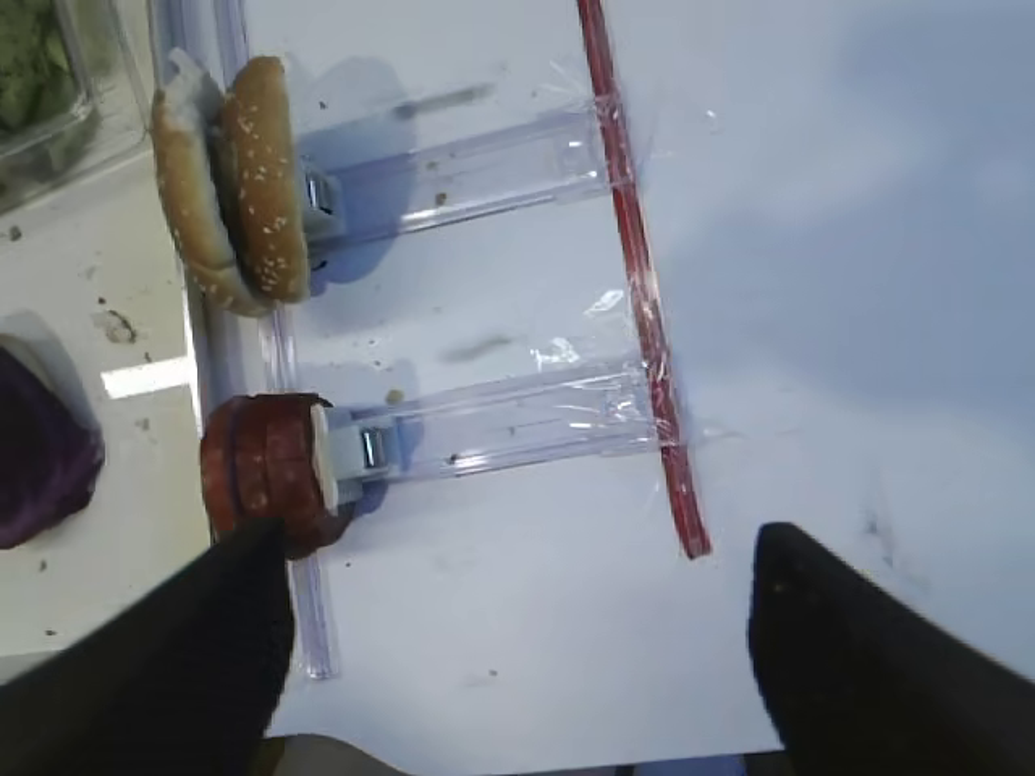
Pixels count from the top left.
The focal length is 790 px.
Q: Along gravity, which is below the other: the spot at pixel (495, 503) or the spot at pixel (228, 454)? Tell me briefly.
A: The spot at pixel (495, 503) is lower.
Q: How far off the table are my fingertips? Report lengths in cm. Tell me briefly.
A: I'd estimate 21.1 centimetres.
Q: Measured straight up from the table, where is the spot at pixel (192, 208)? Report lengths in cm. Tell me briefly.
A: Its height is 8.9 centimetres.
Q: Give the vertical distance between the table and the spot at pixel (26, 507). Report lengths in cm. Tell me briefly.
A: Its height is 2.1 centimetres.
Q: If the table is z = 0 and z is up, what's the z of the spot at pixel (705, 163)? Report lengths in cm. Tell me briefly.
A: Its height is 0.0 centimetres.
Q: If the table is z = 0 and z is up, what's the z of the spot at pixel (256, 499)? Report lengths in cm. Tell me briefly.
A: Its height is 5.8 centimetres.
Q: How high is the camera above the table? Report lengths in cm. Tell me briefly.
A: The camera is at 33.0 centimetres.
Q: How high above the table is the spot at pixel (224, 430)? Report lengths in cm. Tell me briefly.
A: It's 5.8 centimetres up.
